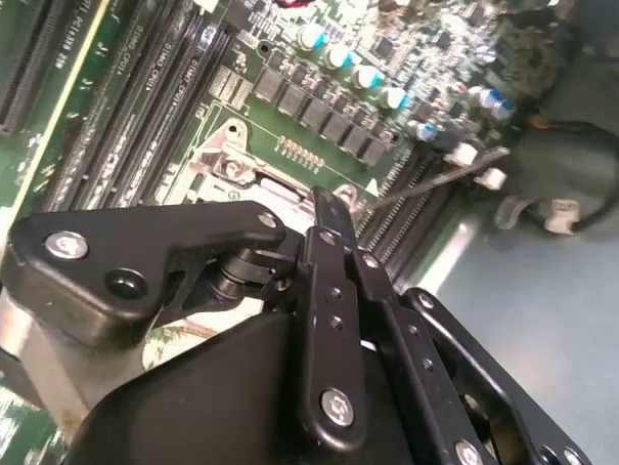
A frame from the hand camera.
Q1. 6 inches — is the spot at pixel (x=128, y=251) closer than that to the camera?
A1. Yep

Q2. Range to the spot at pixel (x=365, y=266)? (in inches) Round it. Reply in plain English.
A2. Close to 5 inches.

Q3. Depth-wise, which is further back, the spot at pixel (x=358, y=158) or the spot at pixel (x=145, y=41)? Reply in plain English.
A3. I'd go with the spot at pixel (x=358, y=158).

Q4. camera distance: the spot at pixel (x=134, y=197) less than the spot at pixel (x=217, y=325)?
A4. Yep

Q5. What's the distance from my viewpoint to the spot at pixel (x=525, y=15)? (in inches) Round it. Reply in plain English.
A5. 6 inches, roughly.

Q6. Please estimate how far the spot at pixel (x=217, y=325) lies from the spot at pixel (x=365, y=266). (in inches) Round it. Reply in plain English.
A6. Best guess: 4 inches.

